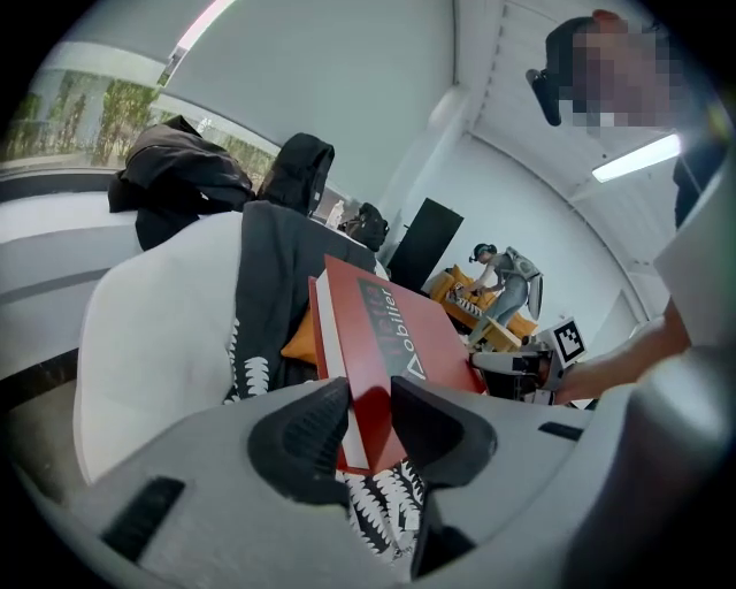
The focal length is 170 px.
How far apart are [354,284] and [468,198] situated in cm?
292.1

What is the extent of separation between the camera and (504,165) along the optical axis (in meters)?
1.916

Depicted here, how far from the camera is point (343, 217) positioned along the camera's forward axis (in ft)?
4.440

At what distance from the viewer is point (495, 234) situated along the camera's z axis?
2.190 metres

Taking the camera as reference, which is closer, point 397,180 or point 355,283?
point 355,283

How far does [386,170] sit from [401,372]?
196.5cm

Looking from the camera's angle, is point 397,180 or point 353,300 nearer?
point 353,300

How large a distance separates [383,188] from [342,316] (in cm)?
194.0

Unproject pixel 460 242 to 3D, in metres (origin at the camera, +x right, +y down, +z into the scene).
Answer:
(1.375, -0.748, 2.358)

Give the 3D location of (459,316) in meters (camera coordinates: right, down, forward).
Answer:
(1.093, 0.295, 1.931)

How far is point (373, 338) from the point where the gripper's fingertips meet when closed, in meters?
0.028

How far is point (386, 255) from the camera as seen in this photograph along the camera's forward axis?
202.8 cm

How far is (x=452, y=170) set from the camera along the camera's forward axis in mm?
2192

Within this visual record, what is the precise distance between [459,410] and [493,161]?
3.398 metres

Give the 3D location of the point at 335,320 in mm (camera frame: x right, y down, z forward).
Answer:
(-24, 21, 125)

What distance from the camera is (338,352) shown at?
0.116m

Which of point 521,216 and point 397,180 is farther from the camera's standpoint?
point 521,216

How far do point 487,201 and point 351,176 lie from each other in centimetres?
219.8

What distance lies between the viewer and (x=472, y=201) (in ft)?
7.248

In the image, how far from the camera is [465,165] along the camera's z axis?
2.115 metres

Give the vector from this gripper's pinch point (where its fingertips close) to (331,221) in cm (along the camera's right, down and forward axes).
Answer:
(-27.0, -56.7, 108.3)

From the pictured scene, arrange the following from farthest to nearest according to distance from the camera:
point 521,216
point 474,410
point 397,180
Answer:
1. point 521,216
2. point 397,180
3. point 474,410

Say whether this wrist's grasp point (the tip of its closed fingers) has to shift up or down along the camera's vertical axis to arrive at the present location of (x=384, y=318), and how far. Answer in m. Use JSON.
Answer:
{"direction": "up", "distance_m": 0.031}

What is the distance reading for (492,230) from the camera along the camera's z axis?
7.193 ft

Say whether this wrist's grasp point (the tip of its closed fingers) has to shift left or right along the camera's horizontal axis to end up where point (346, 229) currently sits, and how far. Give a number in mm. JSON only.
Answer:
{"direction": "left", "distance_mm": 186}

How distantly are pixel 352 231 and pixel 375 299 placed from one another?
4.357 ft

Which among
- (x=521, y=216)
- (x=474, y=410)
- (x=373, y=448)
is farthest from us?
(x=521, y=216)
